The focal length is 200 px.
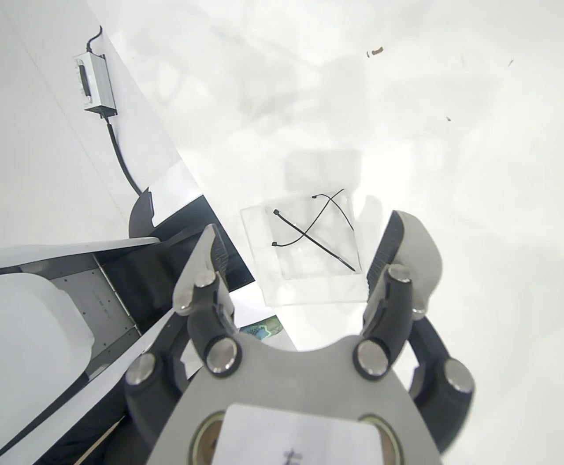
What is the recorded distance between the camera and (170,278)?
0.550 metres

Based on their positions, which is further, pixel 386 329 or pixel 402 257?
pixel 402 257

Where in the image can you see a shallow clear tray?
(308, 288)

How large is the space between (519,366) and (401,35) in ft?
0.955

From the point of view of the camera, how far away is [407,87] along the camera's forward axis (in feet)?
0.500

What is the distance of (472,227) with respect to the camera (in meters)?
0.159

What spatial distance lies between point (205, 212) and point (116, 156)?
2.952ft

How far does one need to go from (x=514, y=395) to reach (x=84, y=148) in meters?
1.805

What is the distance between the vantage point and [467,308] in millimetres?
172

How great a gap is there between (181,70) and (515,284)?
0.358 metres

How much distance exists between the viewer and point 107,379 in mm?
282

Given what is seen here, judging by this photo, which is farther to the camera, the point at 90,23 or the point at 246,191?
the point at 90,23

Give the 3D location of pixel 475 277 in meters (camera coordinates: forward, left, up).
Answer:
(0.166, -0.149, -0.051)

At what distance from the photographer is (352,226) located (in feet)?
0.606

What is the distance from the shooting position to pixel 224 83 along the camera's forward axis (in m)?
0.188

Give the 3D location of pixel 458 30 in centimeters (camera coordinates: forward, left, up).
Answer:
(13.8, -11.2, 13.2)

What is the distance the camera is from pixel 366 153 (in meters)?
0.169

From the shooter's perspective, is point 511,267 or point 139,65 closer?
point 511,267

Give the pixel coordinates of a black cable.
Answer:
[117, 149]
